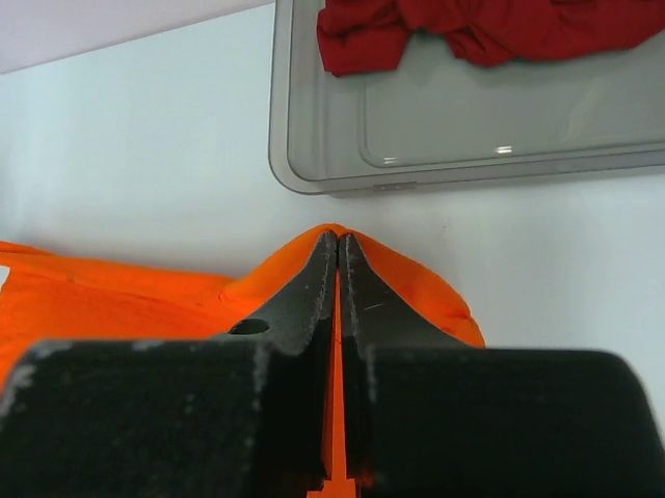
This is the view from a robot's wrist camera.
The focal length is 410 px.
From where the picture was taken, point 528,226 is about 14.3 in away.
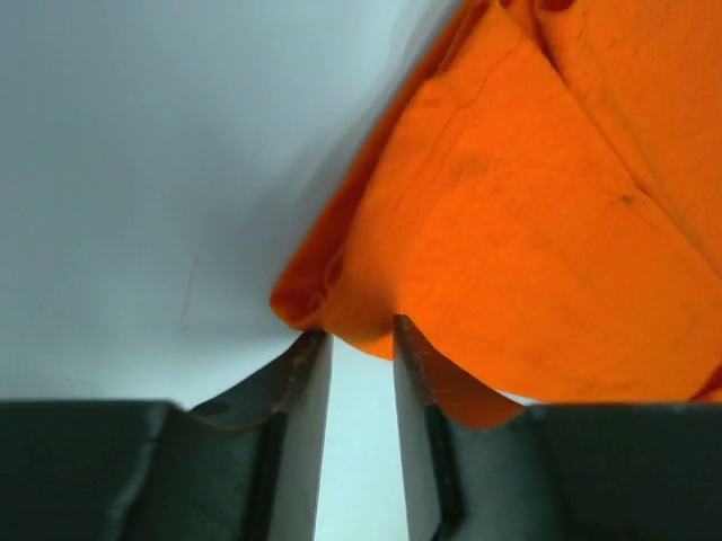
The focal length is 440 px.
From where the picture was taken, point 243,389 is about 3.4 in away.
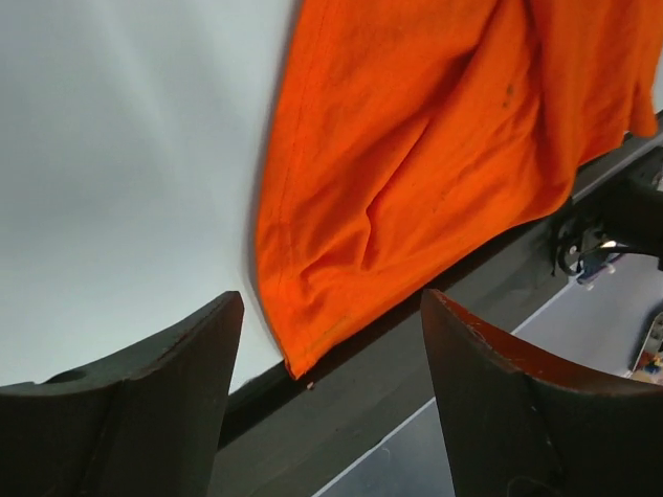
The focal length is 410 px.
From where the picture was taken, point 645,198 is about 15.7 in away.
